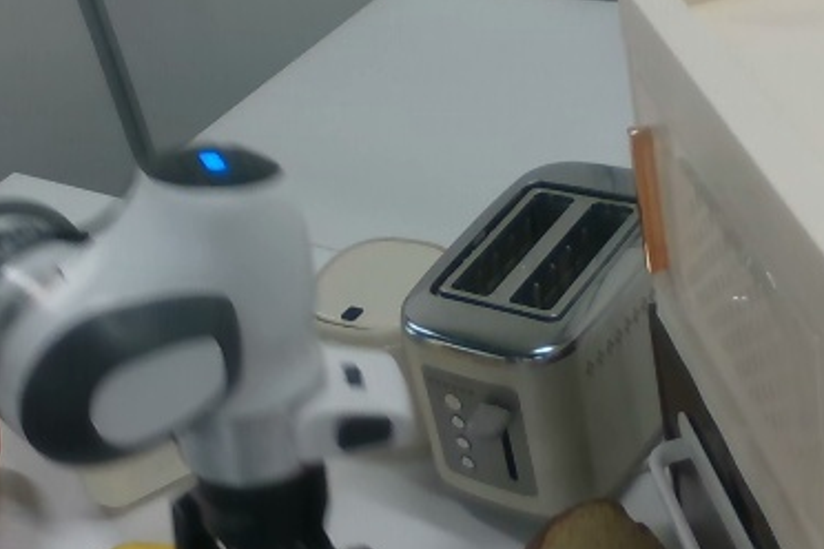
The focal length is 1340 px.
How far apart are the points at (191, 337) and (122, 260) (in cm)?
4.8
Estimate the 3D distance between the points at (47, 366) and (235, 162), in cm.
13.4
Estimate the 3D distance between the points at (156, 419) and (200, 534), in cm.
22.5
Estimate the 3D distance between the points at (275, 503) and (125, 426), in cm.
14.0
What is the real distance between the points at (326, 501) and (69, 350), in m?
0.22
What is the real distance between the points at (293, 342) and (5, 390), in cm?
15.1
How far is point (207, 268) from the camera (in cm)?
64.3
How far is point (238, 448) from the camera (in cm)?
70.4
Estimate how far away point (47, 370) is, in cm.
60.5
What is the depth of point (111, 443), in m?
0.62
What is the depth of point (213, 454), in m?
0.71
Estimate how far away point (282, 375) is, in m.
0.69
